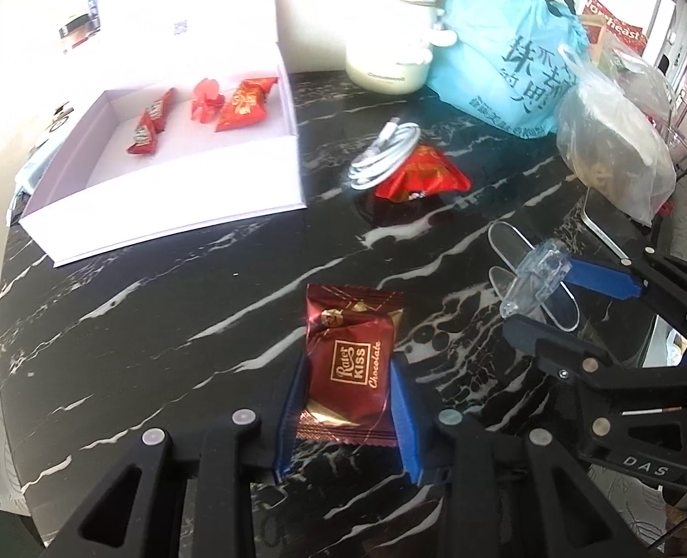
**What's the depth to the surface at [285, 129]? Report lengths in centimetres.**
25.0

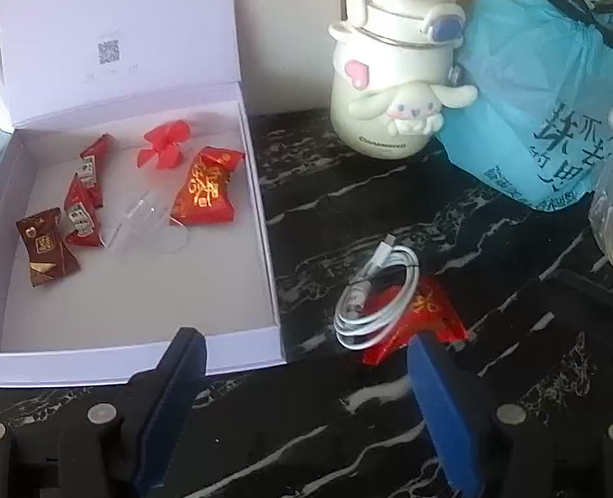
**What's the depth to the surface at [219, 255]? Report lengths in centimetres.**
29.0

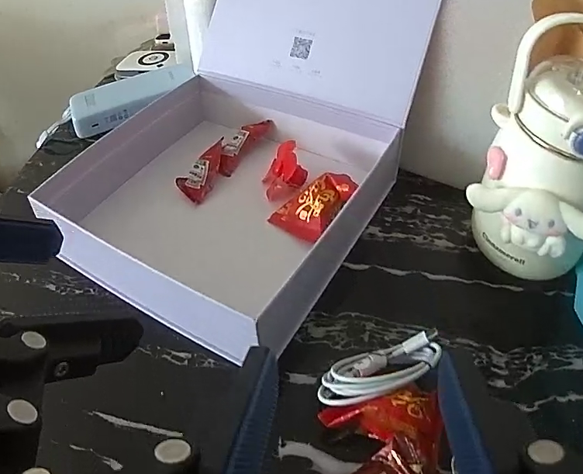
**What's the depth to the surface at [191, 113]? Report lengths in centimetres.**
48.0

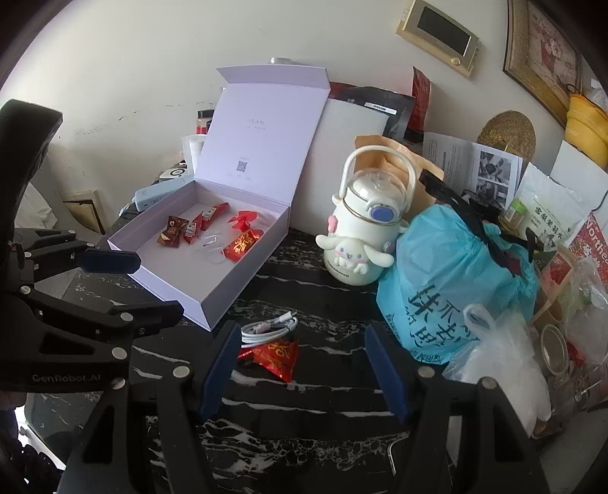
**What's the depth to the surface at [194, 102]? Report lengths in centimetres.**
48.6

